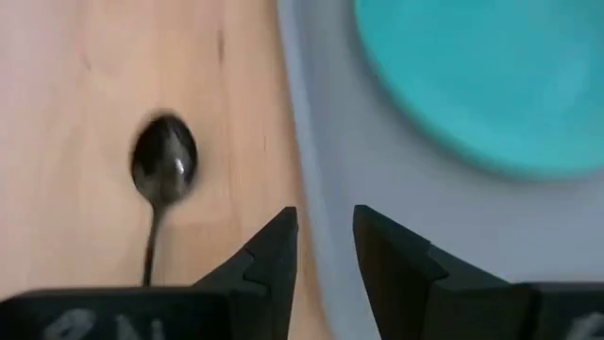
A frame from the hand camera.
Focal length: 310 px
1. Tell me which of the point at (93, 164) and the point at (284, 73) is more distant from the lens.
the point at (284, 73)
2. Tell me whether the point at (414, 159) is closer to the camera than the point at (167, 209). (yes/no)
no
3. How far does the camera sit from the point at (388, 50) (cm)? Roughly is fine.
approx. 23 cm
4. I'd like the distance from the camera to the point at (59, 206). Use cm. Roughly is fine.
approx. 18 cm
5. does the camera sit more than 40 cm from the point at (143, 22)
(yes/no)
no
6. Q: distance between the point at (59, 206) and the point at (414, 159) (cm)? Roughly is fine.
approx. 23 cm
